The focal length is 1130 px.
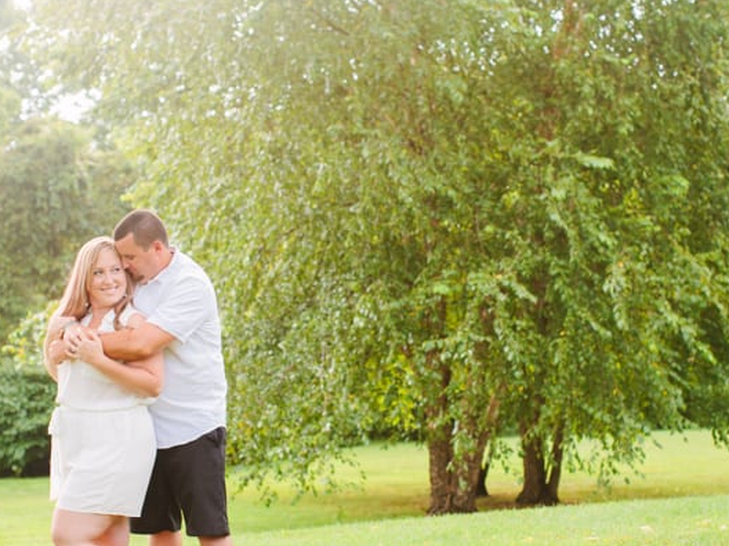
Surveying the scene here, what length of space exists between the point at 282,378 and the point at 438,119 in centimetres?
347

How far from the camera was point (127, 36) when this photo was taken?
1345 cm

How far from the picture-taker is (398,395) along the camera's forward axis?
1377 cm

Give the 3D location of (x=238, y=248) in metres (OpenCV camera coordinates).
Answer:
(-1.45, -0.28, 13.02)

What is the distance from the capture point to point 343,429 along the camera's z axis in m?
12.7

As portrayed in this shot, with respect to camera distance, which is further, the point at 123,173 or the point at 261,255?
the point at 123,173

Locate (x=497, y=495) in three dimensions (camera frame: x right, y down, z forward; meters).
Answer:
(2.27, 3.80, 19.21)

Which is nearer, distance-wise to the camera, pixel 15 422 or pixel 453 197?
pixel 453 197

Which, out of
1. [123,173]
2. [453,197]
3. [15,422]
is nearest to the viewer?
[453,197]

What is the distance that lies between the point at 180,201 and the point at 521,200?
4.21m

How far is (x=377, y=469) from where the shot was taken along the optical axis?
27684mm

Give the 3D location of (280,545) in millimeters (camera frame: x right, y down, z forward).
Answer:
(-738, 2409, 9928)

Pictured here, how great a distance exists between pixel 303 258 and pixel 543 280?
9.45 ft

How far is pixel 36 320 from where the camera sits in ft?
56.7

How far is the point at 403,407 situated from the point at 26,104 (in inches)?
1017

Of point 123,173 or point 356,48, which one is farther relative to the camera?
point 123,173

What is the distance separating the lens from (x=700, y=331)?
13415 mm

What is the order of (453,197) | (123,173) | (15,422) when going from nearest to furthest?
(453,197), (15,422), (123,173)

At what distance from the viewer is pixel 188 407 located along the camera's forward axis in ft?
16.9

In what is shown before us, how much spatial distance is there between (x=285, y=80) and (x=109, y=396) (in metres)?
8.38

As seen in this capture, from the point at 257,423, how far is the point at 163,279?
7829mm

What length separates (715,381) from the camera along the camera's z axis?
1463 cm

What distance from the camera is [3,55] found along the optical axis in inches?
1376
